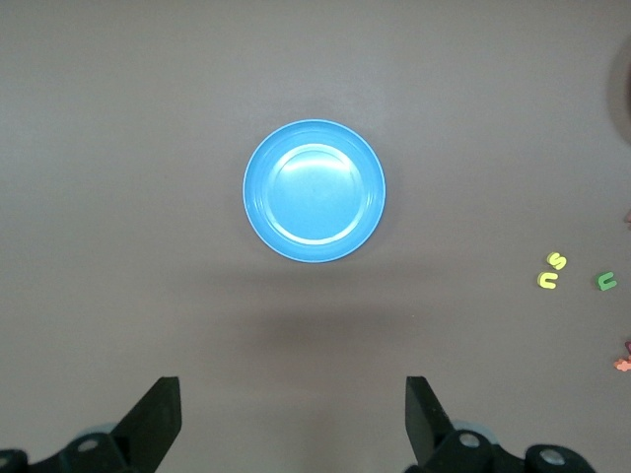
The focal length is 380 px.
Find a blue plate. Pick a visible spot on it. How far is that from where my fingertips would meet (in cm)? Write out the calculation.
Where the fingertips would meet: at (294, 385), depth ≈ 16.4 cm
Blue plate: at (314, 182), depth ≈ 54.3 cm
Ahead = object depth - fingertip depth = 54.3 - 16.4 = 37.9 cm
Right of the fingertips ≈ 0.4 cm
Down from the fingertips ≈ -14.5 cm
Total distance = sqrt(ahead^2 + right^2 + down^2) = sqrt(37.9^2 + 0.4^2 + (-14.5)^2) = 40.6 cm
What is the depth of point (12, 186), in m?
0.56
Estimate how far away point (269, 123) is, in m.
0.54
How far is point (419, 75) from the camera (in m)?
0.52
